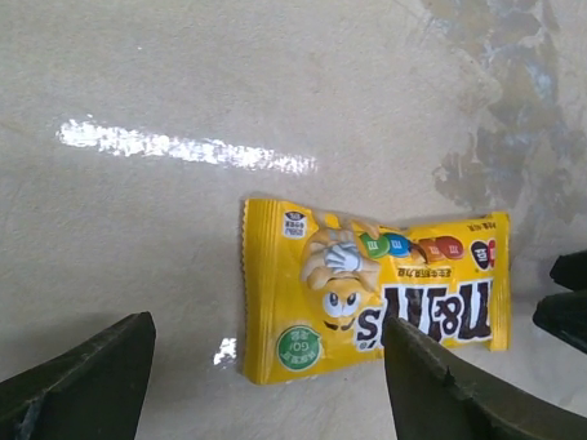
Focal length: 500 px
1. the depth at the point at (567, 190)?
27.1 centimeters
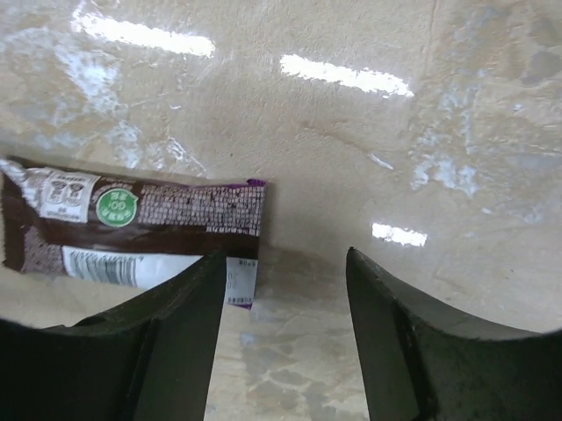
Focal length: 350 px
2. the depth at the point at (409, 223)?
15.7 centimeters
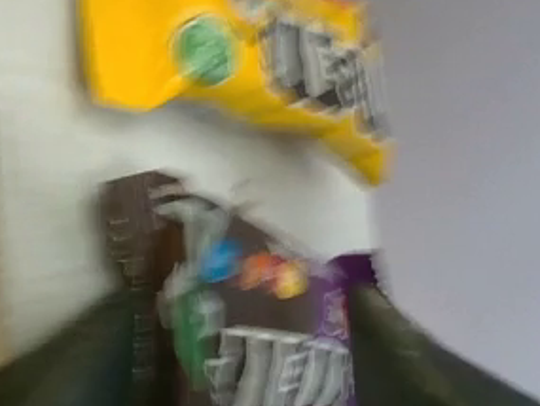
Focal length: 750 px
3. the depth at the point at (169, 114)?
17.6 centimeters
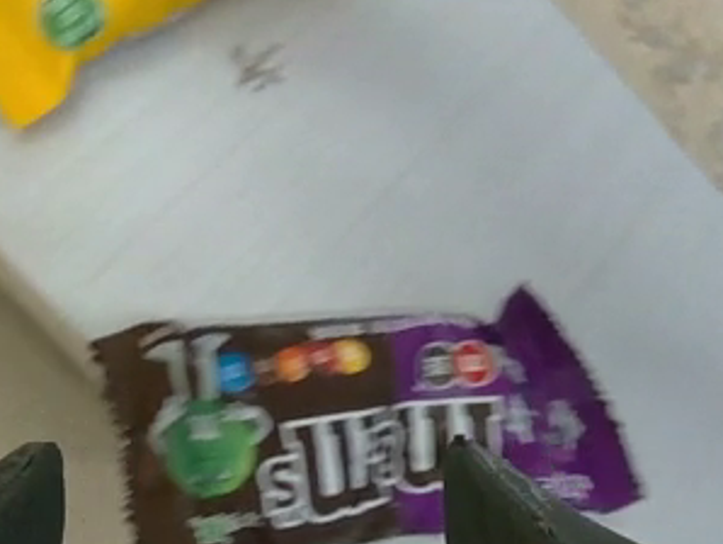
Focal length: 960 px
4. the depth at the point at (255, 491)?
20.5 centimeters
